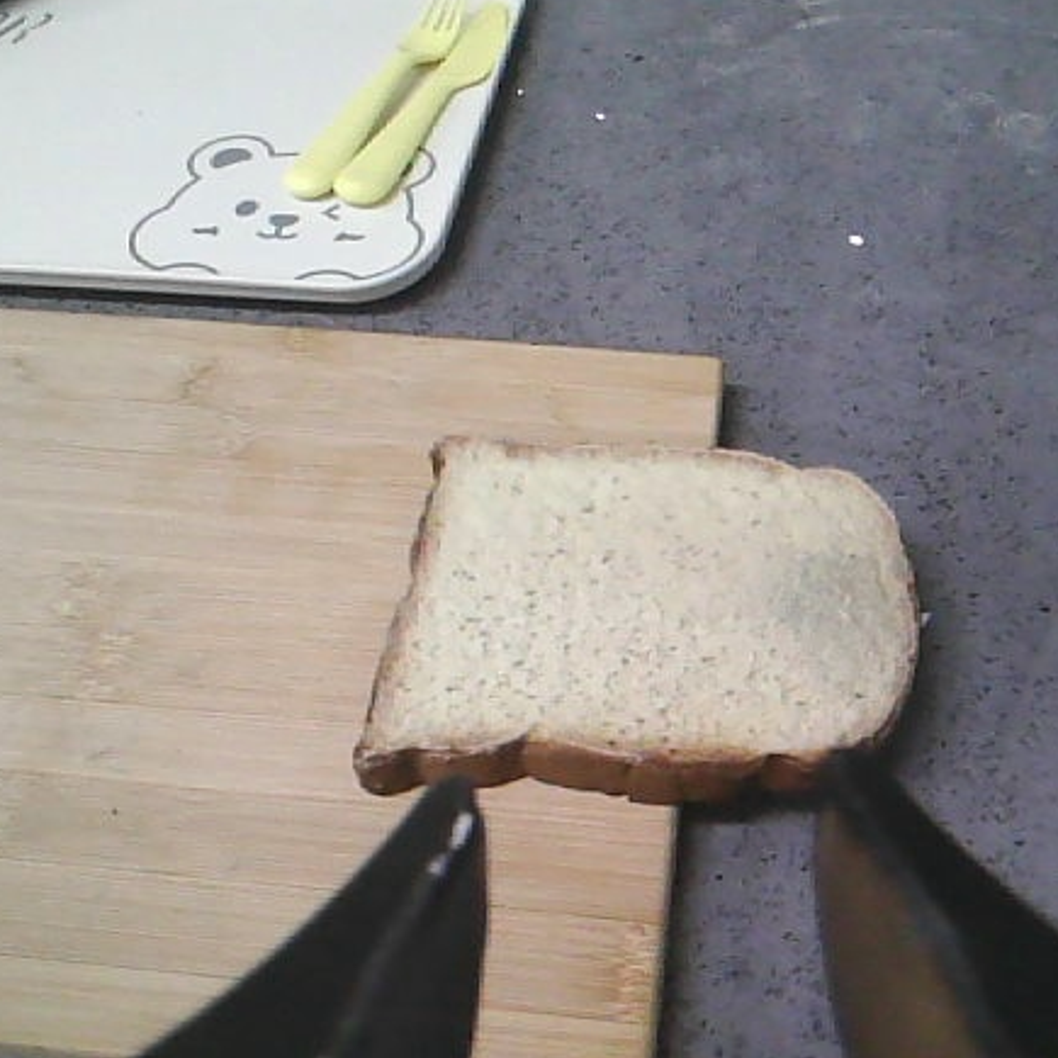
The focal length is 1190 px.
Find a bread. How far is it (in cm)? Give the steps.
Pixel: (653, 626)
Edges: (396, 614), (916, 638)
Size in the image = √((916 − 396)² + (638 − 614)²) = 521 px
Actual size ≈ 13.7 cm
Depth = focal length × actual size ÷ size in the image = 1190 × 13.7 ÷ 521 = 31.3 cm
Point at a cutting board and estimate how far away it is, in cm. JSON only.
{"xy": [139, 524], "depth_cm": 36.0}
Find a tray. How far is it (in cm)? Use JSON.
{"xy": [96, 130], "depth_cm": 53.1}
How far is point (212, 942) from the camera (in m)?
0.278
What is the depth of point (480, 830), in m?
0.108
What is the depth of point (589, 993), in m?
0.268
